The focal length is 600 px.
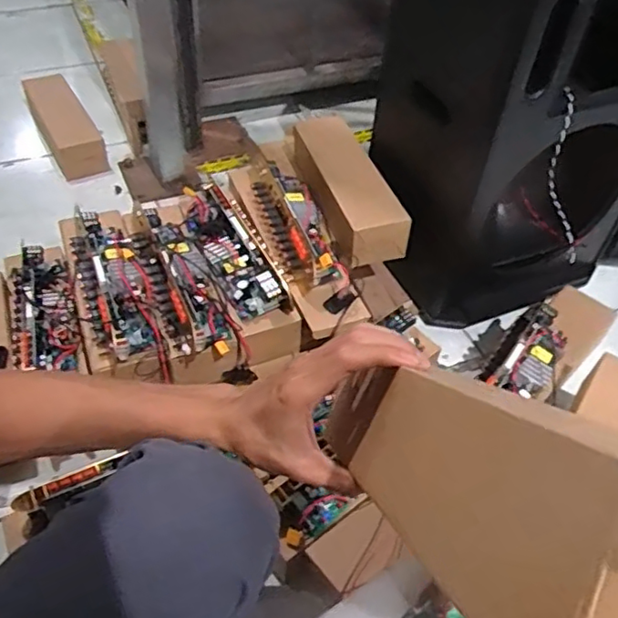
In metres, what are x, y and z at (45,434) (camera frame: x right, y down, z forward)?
(-0.188, 0.090, 0.419)

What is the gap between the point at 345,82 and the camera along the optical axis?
55.79 inches

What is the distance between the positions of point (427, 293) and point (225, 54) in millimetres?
844

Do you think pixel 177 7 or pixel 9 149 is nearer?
pixel 177 7

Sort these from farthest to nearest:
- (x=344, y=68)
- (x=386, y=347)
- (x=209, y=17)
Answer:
(x=209, y=17) > (x=344, y=68) > (x=386, y=347)

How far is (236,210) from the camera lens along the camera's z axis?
2.933 feet

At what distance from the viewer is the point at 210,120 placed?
1.367 m

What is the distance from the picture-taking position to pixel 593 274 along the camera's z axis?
3.540ft

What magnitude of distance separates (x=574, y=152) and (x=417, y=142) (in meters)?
0.222

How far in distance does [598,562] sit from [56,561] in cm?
24.7

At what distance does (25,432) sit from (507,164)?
0.677 m

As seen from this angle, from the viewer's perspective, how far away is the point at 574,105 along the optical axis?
2.548 ft

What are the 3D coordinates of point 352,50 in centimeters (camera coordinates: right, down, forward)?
(10.1, -60.6, 141.9)

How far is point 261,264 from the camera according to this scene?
80.6 centimetres

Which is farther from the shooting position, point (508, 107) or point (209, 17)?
point (209, 17)

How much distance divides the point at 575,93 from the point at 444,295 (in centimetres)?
34.4

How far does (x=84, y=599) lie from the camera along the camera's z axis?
27.0 cm

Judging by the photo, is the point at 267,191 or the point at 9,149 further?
the point at 9,149

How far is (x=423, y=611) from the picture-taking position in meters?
0.410

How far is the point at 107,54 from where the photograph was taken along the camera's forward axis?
1.445 m

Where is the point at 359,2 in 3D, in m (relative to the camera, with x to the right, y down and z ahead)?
(0.131, -0.797, 1.574)

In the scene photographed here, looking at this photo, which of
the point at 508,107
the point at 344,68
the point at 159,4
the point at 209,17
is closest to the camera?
the point at 508,107

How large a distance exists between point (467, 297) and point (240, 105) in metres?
0.717
